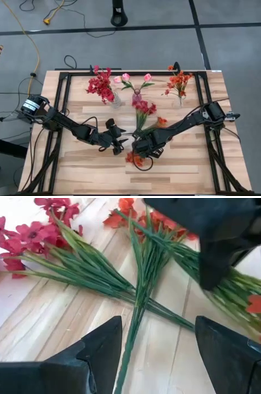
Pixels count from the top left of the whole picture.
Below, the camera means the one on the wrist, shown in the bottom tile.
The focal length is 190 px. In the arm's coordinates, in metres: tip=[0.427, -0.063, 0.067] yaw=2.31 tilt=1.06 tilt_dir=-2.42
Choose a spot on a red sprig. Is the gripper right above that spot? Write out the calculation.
Red sprig: pixel (32, 237)
Going straight down, the gripper lands at: (150, 367)
Error right in the image: about -0.137 m
Error up in the image: about 0.130 m
Image right, in the arm's axes = (cos(yaw), sin(yaw)) = (cos(2.31), sin(2.31)) = (-0.674, 0.739)
Image up, in the arm's axes = (-sin(yaw), cos(yaw)) = (-0.739, -0.674)
Move = error right * image right + error up * image up = -0.137 * (-0.674, 0.739) + 0.130 * (-0.739, -0.674) = (-0.004, -0.189) m
Goal = tip + move = (0.427, -0.063) + (-0.004, -0.189) = (0.423, -0.252) m
Length of the move = sqrt((-0.004)^2 + (-0.189)^2) = 0.189 m
Lined up (within 0.02 m)? 0.189 >= 0.02, so no
